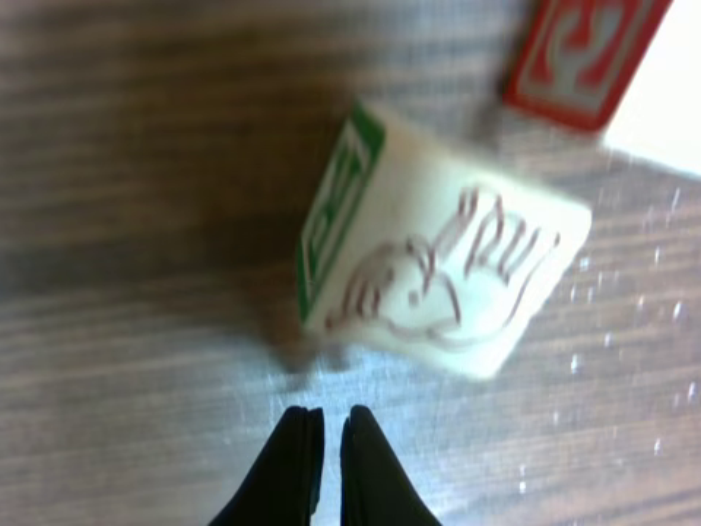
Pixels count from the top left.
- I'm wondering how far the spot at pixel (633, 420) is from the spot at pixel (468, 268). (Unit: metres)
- about 0.093 metres
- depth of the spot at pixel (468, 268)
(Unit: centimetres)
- about 6.3 centimetres
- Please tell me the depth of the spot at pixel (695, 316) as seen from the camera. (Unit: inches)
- about 4.4 inches
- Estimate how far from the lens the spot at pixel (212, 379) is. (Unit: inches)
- about 4.1 inches
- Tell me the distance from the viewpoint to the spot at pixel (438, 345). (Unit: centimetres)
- about 6.8 centimetres
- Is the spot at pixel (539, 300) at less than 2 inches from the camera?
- no
